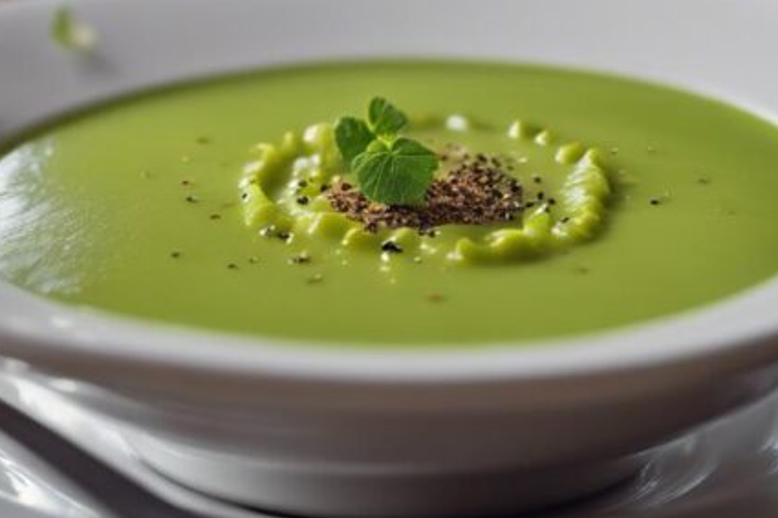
Input: How much distance separates the camera from the fresh green herb sprig at (385, 156)?
A: 57 cm
B: 84 cm
Output: A
